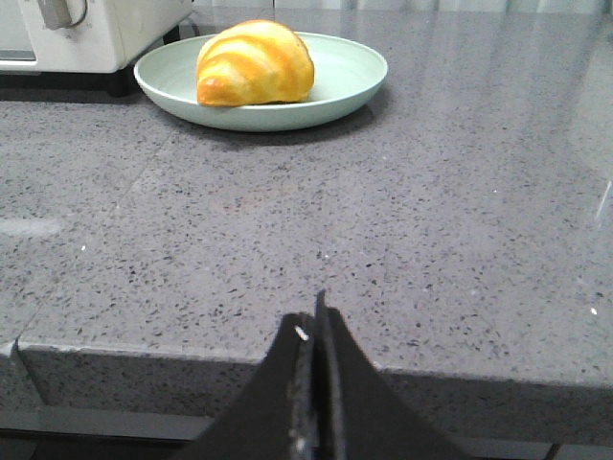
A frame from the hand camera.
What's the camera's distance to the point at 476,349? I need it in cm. 17.7
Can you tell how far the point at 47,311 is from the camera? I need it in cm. 19.2
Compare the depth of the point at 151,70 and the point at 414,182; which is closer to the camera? point at 414,182
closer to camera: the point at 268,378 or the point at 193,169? point at 268,378
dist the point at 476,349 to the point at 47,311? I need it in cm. 16.9
